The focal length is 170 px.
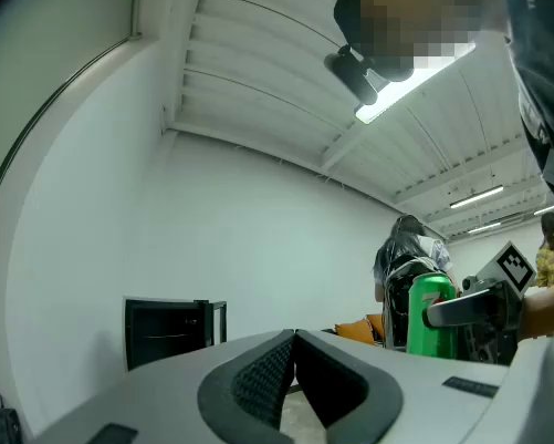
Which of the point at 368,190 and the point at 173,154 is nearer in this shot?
the point at 173,154

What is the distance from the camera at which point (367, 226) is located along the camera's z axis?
2566 millimetres

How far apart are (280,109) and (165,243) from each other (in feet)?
5.865

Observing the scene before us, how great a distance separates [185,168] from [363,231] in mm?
2588

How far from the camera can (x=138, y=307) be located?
1.787 ft

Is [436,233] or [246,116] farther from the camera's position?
[436,233]

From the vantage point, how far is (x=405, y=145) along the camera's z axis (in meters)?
1.898

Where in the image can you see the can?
[432, 341]

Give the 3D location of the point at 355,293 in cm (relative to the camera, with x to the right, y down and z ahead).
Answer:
(107.3, 97.1, 199.8)

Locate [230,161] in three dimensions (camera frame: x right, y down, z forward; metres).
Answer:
(-0.553, -0.729, 1.946)

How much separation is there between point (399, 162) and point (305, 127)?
1.584 metres

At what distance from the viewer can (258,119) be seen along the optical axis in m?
1.829

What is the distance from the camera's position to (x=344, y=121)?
177.1 centimetres

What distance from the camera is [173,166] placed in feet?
5.358

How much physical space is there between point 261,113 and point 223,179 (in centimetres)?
86.3

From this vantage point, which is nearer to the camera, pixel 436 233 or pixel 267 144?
pixel 267 144

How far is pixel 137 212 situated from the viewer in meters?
1.310

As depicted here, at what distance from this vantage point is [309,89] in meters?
1.470

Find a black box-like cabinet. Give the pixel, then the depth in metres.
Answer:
(171, 331), 0.660 metres
